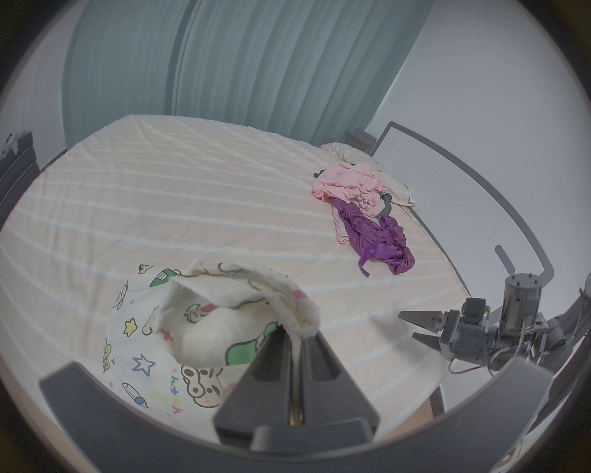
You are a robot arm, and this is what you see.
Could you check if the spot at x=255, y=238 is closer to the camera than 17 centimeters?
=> no
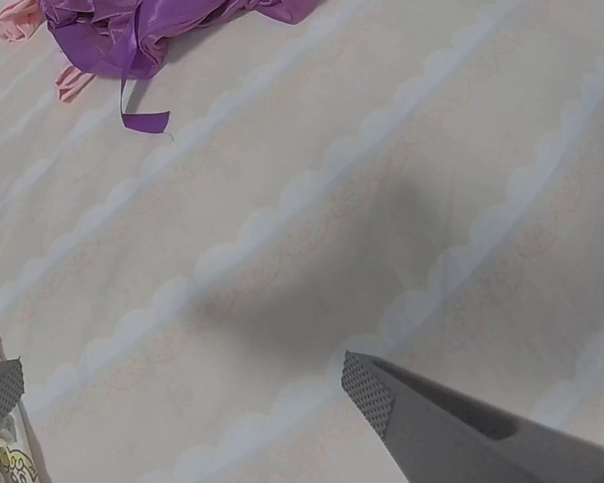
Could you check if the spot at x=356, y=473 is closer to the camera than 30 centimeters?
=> yes
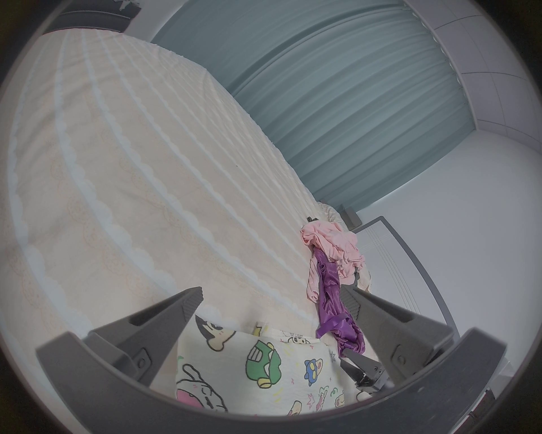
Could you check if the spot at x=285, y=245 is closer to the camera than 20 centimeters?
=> no
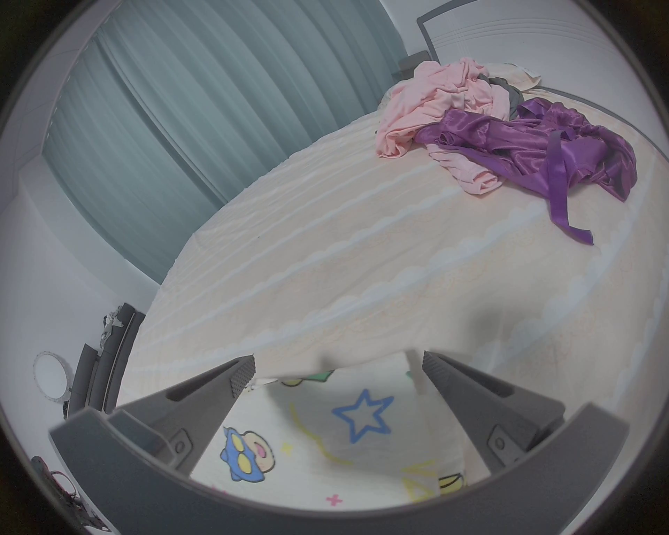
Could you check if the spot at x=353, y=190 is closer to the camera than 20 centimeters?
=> no
